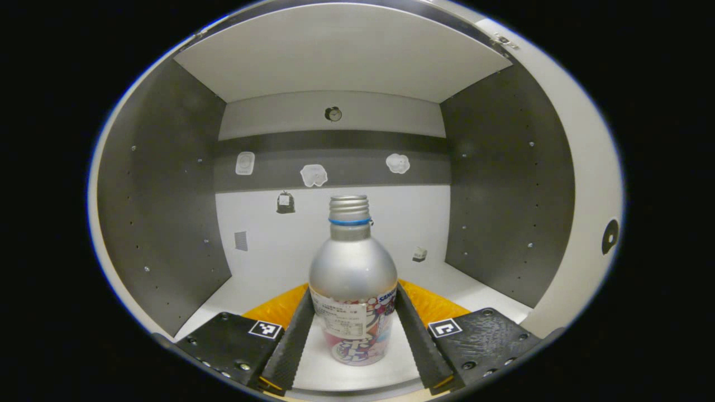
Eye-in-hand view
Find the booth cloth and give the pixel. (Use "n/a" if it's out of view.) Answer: n/a
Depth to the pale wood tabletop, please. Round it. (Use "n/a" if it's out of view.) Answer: n/a
Point x=470, y=167: less than 70 cm from camera? Yes or no? Answer: yes
Say the depth of point x=293, y=164. Round it. Answer: 29 cm
